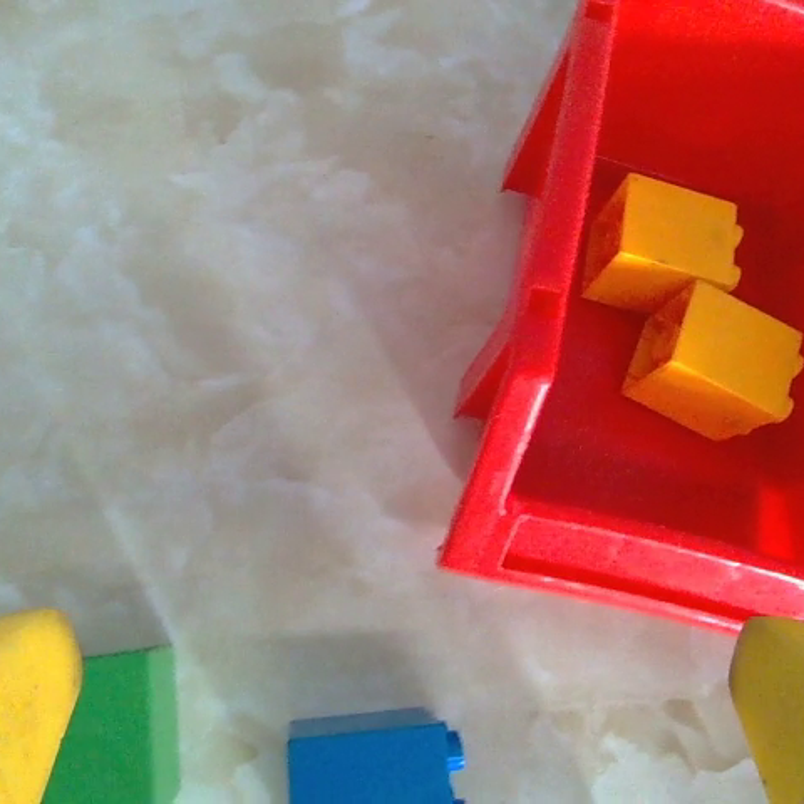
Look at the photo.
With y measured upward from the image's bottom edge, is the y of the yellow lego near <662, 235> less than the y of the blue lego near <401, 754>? no
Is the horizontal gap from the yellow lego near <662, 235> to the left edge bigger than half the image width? yes
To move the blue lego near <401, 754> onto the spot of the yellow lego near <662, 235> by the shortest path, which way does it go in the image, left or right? right
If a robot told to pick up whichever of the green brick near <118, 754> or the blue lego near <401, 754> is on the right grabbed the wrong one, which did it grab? the green brick
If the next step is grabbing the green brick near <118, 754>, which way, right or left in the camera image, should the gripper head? left
